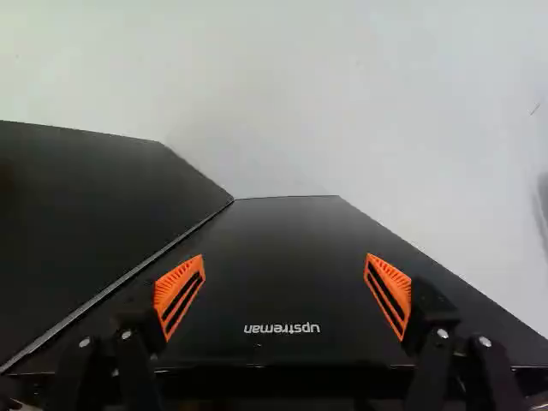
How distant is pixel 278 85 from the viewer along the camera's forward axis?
80.5 cm

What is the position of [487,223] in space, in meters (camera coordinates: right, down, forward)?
(0.951, 0.037, 0.931)

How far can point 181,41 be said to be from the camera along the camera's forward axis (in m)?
0.769

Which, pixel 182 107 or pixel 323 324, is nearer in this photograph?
pixel 323 324

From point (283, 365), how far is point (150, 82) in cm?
106.7

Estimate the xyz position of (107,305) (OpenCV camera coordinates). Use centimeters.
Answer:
(-21.4, 10.9, 24.5)

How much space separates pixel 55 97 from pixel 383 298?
1.372 m

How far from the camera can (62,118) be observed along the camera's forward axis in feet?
2.811

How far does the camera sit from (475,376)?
0.097 metres

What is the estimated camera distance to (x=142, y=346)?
0.322ft

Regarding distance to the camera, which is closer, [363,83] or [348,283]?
[348,283]

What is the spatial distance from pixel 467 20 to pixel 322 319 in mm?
1201

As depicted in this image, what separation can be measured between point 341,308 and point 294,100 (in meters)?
0.825

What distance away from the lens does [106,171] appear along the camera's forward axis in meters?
0.455

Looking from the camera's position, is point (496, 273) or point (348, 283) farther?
point (496, 273)

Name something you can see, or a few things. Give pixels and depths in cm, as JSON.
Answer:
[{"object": "black panel", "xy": [282, 231], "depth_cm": 44.7}]

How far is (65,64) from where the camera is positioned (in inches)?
31.20

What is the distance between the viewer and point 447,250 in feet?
3.128
